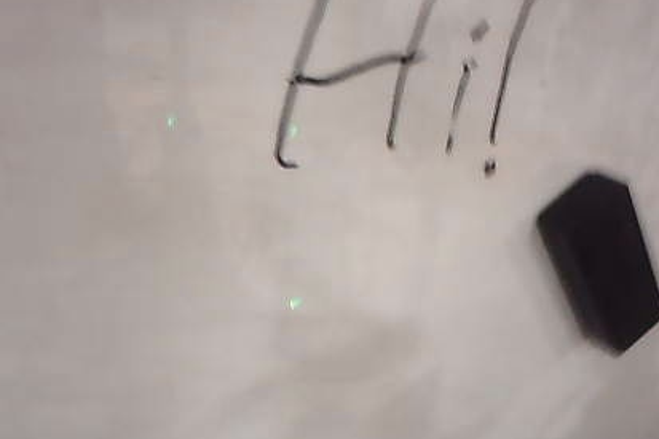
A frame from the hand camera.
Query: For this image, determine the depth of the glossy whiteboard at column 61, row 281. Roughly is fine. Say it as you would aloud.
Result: Three hundred twenty millimetres
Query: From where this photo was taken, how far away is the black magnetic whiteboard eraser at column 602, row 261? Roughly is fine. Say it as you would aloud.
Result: Four hundred forty-four millimetres
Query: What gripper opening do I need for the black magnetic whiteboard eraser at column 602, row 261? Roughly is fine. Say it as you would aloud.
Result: Fifty-nine millimetres
